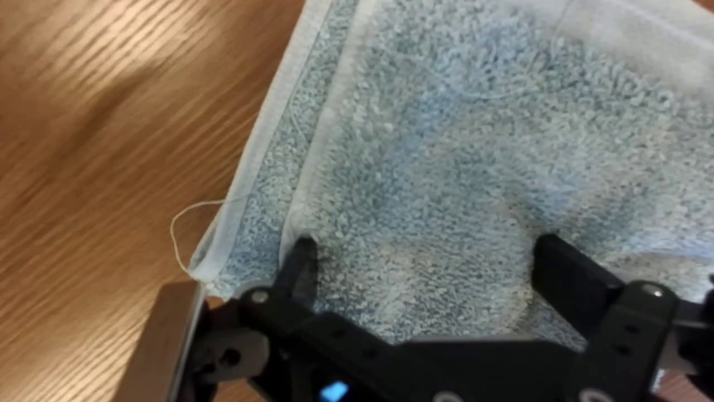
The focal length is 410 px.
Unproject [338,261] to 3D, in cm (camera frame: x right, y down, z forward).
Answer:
(-0.7, 2.2, 15.1)

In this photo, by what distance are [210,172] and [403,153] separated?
71 millimetres

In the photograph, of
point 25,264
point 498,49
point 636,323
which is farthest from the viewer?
point 25,264

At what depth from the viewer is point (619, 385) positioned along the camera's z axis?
0.07 meters

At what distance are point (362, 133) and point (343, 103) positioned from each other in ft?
0.04

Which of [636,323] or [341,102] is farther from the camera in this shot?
[341,102]

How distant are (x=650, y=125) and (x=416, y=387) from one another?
125mm

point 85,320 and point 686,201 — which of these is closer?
point 686,201

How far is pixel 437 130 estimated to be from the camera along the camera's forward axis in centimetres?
14.0

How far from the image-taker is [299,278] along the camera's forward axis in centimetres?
12.6

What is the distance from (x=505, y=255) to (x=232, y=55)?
0.392ft

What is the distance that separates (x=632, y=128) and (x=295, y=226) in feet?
0.40

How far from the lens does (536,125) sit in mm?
139

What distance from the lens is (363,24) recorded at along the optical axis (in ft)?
0.44

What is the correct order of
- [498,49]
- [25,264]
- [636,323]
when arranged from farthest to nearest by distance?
[25,264] > [498,49] > [636,323]

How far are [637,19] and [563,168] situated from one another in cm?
5.2

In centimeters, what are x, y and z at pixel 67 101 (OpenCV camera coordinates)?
(-10.0, -3.5, 14.1)

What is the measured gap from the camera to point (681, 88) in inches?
5.35

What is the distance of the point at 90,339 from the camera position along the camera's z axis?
175mm

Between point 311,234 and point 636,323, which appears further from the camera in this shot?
point 311,234

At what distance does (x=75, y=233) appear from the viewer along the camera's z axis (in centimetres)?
15.8

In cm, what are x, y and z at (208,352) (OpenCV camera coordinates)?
(-3.6, 3.7, 10.0)

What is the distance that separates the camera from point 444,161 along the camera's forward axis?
0.466 ft
